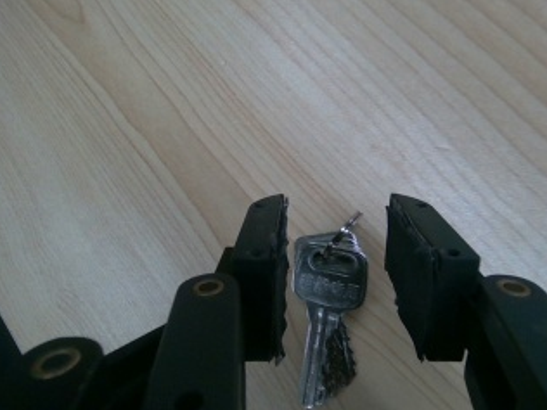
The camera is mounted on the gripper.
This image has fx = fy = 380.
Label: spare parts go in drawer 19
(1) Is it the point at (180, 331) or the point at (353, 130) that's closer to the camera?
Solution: The point at (180, 331)
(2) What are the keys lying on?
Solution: A wooden surface
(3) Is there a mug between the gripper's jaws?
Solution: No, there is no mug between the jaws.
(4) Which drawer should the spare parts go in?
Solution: Drawer 19
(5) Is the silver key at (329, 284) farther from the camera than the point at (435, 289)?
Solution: Yes
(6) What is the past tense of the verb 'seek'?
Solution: Sought
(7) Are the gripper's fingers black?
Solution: Yes, the gripper's fingers are black.
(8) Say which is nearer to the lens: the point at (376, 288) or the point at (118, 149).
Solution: The point at (376, 288)
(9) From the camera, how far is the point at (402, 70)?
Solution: 0.139m
